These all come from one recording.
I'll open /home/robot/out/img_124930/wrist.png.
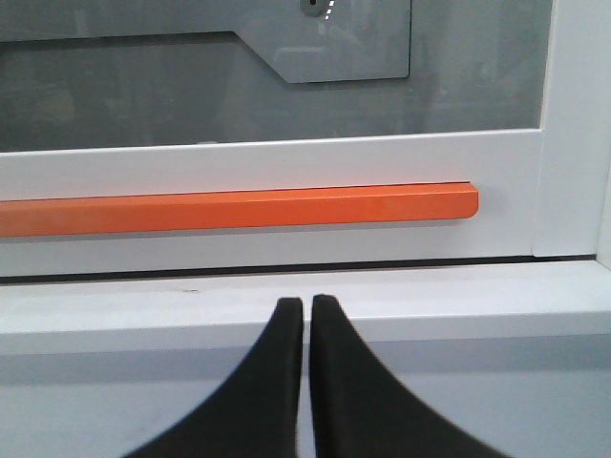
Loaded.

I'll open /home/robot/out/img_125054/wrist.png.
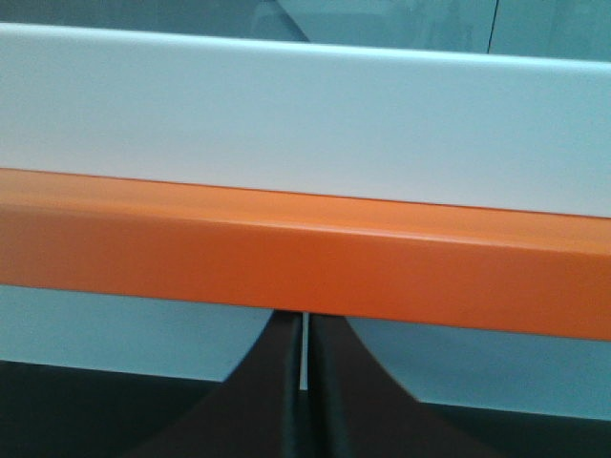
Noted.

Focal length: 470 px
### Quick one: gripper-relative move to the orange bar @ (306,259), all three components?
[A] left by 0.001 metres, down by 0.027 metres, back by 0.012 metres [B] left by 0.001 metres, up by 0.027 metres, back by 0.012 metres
[B]

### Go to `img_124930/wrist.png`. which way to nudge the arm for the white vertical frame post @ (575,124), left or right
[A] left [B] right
[B]

